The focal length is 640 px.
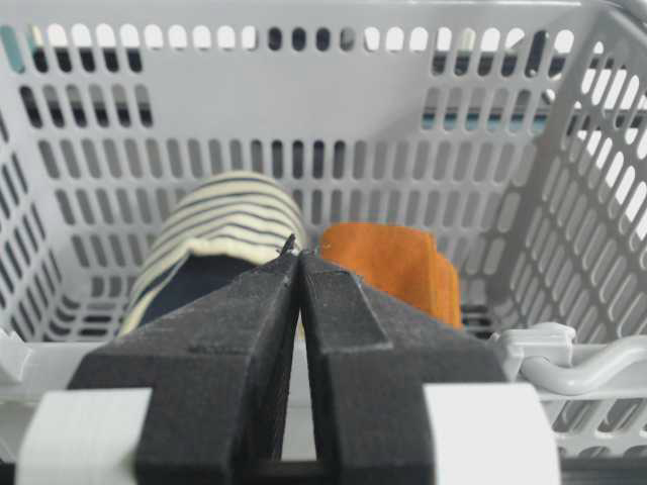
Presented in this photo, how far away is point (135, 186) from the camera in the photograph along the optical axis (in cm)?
51.3

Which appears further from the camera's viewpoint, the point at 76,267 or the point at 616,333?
the point at 76,267

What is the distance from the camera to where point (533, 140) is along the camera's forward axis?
48.9cm

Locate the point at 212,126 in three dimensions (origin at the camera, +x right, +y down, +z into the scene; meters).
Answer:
(-0.074, -0.084, 0.483)

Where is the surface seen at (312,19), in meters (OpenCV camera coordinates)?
(0.001, -0.143, 0.420)

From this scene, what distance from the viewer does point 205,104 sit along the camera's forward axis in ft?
1.547

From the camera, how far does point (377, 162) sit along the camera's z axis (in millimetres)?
512

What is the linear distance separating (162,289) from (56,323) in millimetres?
187

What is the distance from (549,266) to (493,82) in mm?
137

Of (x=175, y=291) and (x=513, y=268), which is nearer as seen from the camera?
(x=175, y=291)

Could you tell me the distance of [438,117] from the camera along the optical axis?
48.3cm

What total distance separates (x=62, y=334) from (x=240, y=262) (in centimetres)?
21.8

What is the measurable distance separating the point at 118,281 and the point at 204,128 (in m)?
0.169

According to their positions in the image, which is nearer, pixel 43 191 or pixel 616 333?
pixel 616 333

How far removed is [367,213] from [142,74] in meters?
0.205

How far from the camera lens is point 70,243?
0.539 meters

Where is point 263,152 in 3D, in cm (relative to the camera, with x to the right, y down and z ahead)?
(-3.7, -6.7, 49.7)

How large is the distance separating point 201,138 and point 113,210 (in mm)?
100

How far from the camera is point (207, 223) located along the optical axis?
414 mm

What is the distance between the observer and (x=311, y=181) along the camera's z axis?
510 mm

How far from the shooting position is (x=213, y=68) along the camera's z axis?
45.3 cm
